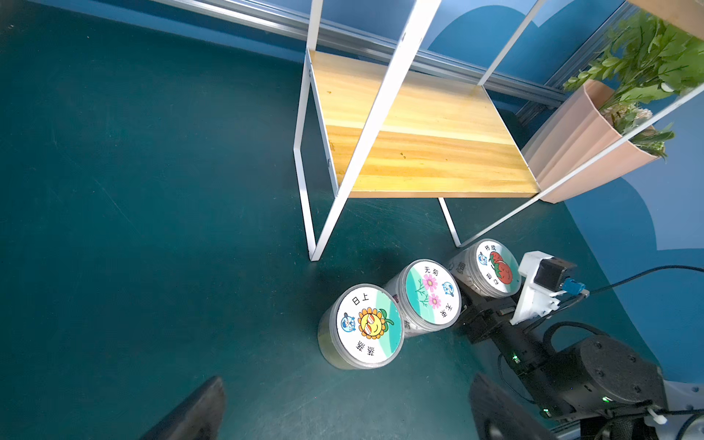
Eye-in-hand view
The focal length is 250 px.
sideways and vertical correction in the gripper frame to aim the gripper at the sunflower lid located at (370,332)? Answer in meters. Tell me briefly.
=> Go 0.02m to the right and 0.11m down.
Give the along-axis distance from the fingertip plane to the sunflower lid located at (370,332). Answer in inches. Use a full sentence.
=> The approach-axis offset between the TCP and the sunflower lid located at (370,332) is 5in.
